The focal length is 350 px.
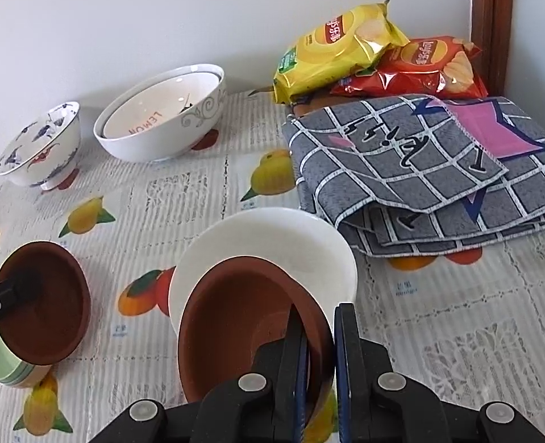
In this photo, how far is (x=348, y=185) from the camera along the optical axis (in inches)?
9.76

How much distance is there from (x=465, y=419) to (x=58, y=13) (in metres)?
0.67

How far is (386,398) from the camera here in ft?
0.22

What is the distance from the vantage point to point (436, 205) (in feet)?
0.85

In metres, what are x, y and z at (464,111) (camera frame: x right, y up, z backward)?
(0.195, 0.116, -0.312)

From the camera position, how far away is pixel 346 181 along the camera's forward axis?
9.88 inches

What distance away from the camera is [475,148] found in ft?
0.94

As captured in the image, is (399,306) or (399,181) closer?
(399,306)

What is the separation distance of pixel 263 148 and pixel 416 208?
214mm

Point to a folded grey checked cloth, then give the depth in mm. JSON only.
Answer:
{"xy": [429, 168], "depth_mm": 293}

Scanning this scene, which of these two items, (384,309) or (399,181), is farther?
(399,181)

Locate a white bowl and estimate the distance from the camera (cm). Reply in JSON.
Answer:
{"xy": [275, 241], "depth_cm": 25.9}

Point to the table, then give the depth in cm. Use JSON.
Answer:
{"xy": [514, 338], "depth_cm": 19.7}

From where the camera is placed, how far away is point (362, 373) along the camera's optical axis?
0.255 ft

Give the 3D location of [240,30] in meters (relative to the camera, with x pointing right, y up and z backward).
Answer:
(-0.058, 0.297, -0.492)

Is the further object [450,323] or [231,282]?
[450,323]

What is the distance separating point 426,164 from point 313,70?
7.71 inches

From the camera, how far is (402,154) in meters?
0.31

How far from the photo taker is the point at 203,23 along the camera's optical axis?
48.0cm

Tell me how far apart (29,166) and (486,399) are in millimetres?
583
